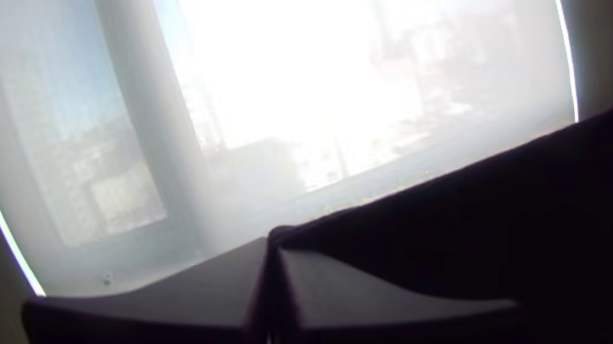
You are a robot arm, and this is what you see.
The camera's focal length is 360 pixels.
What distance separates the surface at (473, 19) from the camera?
917 millimeters
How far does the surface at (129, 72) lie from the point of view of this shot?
773 millimeters
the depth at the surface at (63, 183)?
789 millimeters
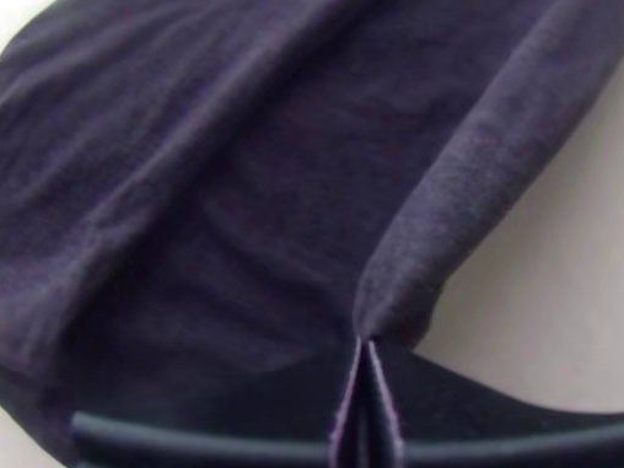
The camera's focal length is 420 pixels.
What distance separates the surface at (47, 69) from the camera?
181 millimeters
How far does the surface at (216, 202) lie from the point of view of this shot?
187 millimeters
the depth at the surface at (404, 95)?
203 millimeters
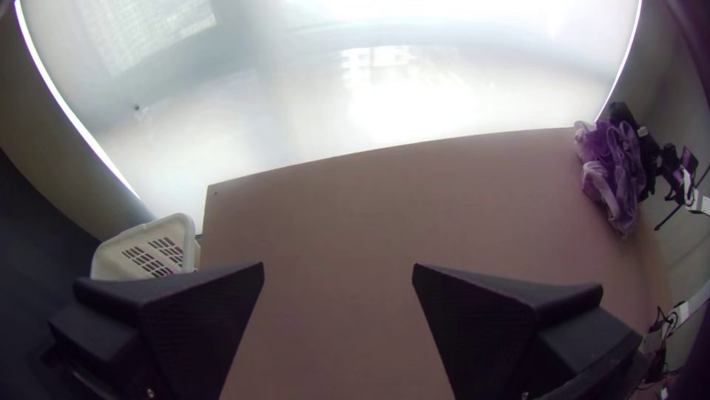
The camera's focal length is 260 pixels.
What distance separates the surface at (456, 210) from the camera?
411 millimeters
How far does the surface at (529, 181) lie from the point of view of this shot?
425 millimeters
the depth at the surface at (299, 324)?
338 millimeters
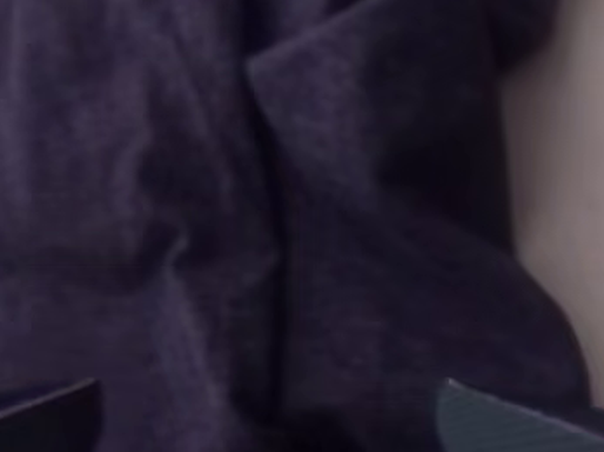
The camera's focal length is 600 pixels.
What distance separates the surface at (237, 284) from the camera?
156 millimeters
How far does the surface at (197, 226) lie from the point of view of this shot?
161 millimeters
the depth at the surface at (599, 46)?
166 millimeters
